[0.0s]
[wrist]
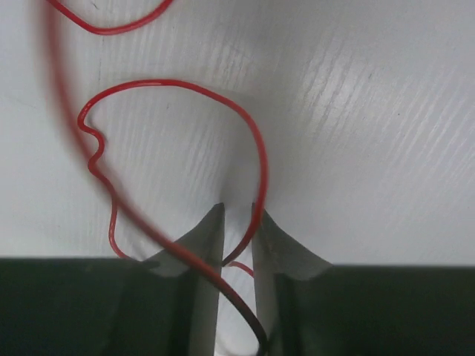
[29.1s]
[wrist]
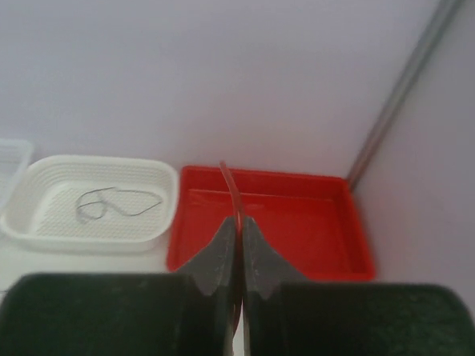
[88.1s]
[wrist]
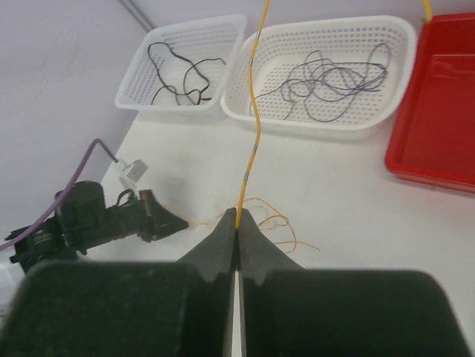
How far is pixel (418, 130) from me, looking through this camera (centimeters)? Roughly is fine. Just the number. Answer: 50
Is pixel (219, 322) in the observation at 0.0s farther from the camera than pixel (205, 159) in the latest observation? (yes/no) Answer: no
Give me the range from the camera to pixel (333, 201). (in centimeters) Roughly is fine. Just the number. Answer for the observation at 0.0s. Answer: 16
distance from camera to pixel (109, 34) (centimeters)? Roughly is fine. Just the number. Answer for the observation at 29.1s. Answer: 59
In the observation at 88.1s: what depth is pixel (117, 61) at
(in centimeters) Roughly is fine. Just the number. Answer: 87
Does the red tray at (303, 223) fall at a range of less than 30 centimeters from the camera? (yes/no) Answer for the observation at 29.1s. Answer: no
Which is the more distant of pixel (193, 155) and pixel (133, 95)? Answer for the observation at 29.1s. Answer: pixel (193, 155)
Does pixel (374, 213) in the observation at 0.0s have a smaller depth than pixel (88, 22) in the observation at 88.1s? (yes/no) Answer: yes
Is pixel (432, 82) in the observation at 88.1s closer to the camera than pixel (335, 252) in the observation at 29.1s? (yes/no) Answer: yes
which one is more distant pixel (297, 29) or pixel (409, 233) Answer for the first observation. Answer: pixel (409, 233)
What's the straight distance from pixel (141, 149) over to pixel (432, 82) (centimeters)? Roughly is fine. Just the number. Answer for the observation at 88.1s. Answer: 70
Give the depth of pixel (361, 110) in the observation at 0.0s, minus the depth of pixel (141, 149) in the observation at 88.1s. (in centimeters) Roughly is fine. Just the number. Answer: -68
